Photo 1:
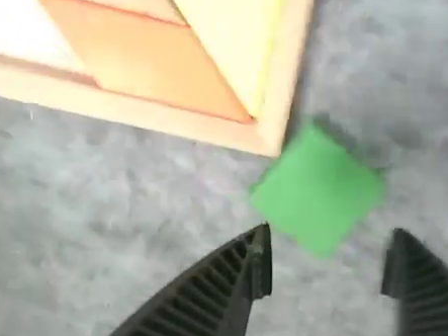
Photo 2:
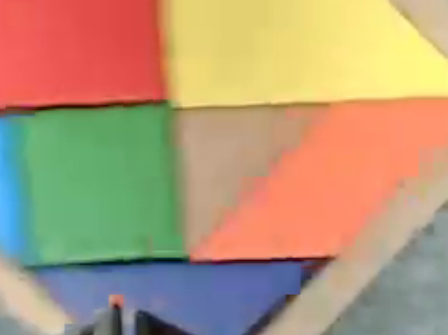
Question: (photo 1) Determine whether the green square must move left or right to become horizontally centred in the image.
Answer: left

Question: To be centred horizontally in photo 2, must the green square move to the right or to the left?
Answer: right

